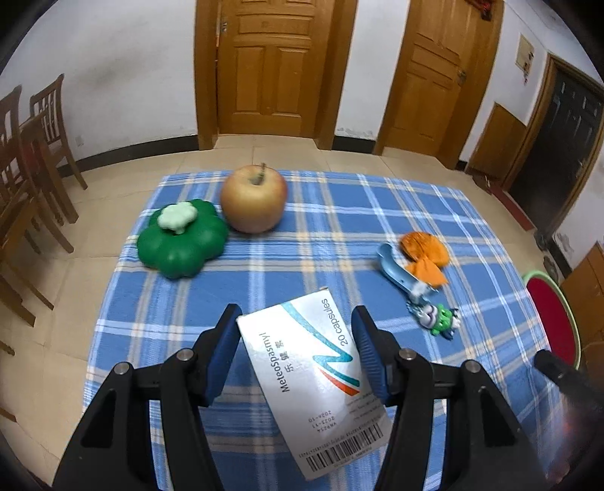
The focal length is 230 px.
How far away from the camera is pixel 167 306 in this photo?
172mm

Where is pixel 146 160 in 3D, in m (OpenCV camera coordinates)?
(-1.155, -0.676, 1.382)

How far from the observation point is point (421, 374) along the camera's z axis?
0.062 metres

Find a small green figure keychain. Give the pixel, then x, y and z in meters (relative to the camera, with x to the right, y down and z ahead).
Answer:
(438, 319), at (0.123, 0.062, 0.173)

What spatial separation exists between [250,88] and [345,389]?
1.882m

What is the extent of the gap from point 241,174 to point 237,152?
1.480 metres

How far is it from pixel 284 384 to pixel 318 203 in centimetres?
23.0

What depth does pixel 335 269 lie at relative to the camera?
21.9 centimetres

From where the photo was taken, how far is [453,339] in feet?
0.577

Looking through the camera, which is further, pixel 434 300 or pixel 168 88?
pixel 168 88

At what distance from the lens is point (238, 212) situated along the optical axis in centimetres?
20.3

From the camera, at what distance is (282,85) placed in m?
1.413

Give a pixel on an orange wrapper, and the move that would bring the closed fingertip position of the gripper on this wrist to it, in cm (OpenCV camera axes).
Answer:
(425, 255), offset (13.5, -2.9, 9.3)

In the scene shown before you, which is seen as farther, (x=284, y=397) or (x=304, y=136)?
(x=304, y=136)

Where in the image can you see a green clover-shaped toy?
(181, 242)

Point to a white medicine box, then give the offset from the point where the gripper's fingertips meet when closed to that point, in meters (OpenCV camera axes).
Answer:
(313,378), offset (0.007, 0.021, -0.040)

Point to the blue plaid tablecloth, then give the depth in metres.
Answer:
[302,264], 0.219 metres

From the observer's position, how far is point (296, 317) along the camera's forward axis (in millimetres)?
105

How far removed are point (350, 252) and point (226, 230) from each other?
0.126 meters

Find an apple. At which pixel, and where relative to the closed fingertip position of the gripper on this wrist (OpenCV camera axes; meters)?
(253, 198), offset (-0.041, -0.080, 0.071)

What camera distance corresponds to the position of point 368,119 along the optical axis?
148.1 cm

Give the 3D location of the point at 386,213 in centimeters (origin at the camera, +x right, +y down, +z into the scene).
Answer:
(11.5, -4.8, 28.8)

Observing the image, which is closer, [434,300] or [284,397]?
[284,397]
